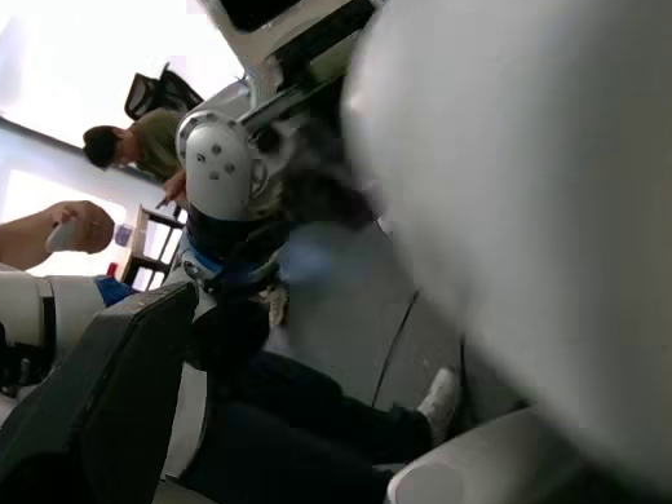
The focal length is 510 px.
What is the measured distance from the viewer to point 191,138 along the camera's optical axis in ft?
0.839

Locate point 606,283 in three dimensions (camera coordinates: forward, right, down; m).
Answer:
(0.093, 0.050, 0.006)

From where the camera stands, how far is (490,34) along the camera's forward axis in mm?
89

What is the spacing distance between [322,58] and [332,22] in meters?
0.012

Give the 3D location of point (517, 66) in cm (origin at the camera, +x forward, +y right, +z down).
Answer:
(8.7, 3.2, -3.2)

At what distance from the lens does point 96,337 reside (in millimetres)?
75

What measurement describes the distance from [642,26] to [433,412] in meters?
1.200

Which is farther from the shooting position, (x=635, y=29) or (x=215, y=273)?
(x=215, y=273)

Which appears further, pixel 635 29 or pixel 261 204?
pixel 261 204

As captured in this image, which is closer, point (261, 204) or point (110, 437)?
point (110, 437)

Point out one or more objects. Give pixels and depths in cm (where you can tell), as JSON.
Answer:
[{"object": "person", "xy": [150, 138]}, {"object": "heater", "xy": [562, 191], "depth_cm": 8.9}]

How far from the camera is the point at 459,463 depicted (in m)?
0.461

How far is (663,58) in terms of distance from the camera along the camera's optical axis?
0.078 metres

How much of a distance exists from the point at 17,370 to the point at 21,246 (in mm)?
707

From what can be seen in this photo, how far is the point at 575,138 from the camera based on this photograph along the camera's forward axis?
0.278 ft

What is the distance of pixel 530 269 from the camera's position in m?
0.098

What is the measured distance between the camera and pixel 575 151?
0.085 m

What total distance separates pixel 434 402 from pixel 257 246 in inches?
39.41
